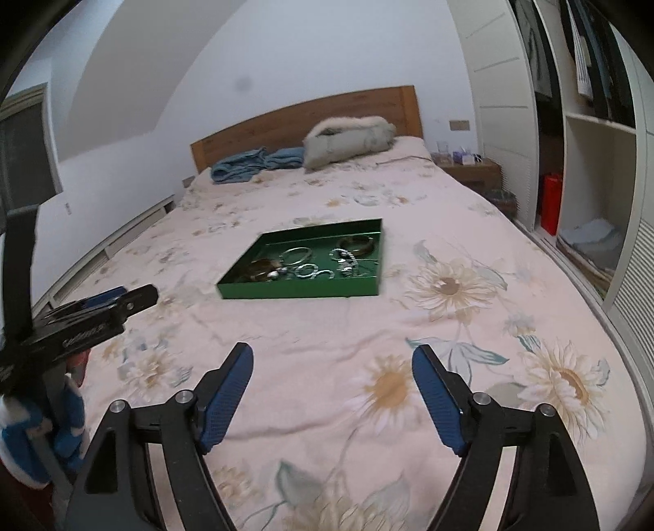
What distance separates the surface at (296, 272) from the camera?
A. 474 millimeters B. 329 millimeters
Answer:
A
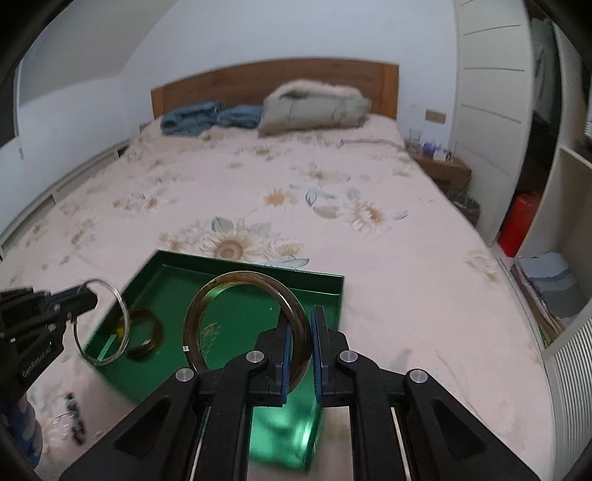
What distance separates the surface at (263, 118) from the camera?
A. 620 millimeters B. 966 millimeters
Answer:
B
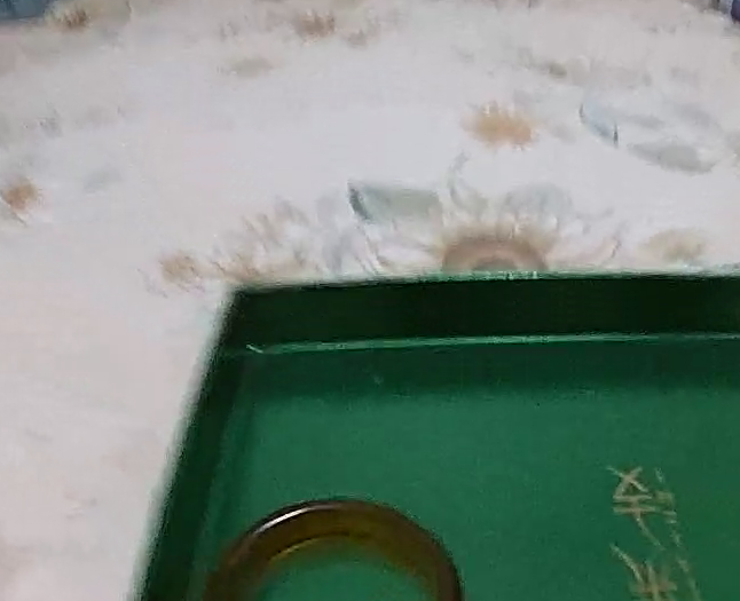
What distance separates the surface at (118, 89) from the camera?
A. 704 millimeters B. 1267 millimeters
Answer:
A
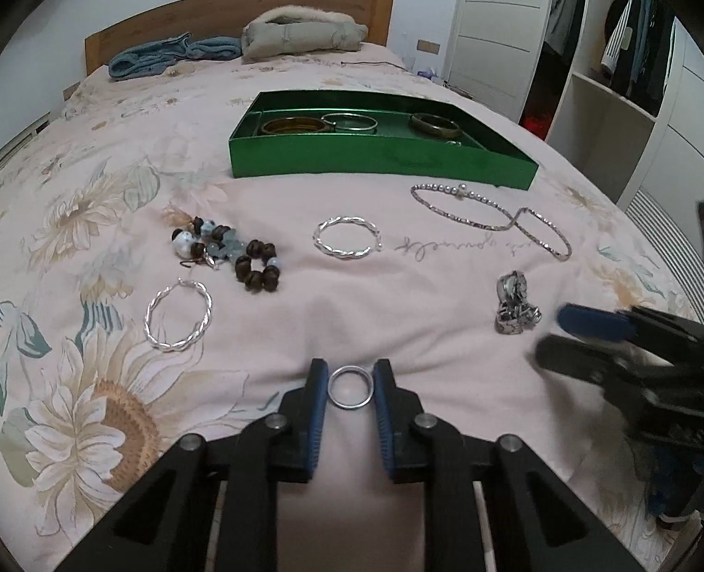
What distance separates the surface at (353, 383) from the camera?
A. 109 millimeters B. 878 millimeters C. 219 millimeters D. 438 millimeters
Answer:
A
